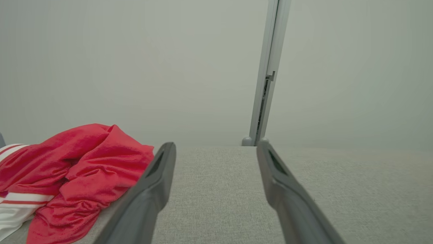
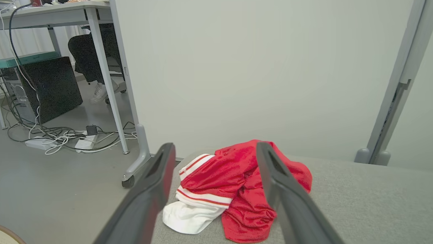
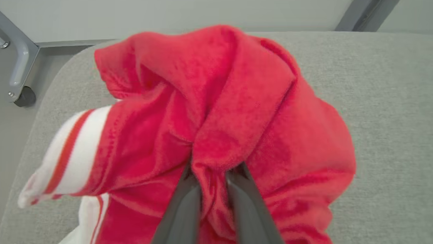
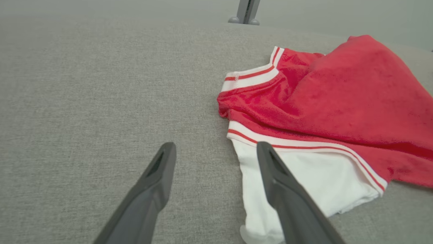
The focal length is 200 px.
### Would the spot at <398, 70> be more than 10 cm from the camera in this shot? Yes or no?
yes

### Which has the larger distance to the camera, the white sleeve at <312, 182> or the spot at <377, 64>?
the spot at <377, 64>

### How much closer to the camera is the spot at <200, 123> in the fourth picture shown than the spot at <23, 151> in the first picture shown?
5.4 cm

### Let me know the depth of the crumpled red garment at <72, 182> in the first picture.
24.7 cm

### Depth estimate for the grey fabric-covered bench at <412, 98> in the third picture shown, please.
18.9 cm

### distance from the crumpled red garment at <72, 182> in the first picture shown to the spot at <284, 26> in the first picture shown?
70.9 cm

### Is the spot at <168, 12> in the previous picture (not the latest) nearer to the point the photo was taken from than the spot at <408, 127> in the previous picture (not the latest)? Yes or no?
no

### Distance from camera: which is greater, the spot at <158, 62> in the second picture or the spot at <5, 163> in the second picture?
the spot at <5, 163> in the second picture

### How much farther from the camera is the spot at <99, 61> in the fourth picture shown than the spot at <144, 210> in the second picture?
18.2 cm

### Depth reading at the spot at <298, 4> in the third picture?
51.6 cm

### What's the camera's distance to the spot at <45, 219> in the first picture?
23.0 cm

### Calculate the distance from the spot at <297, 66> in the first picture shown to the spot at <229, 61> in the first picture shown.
24.5 cm

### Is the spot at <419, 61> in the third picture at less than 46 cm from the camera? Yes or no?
yes

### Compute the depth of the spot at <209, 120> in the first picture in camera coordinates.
78.2 cm

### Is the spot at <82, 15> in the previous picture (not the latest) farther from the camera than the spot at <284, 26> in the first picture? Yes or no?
no

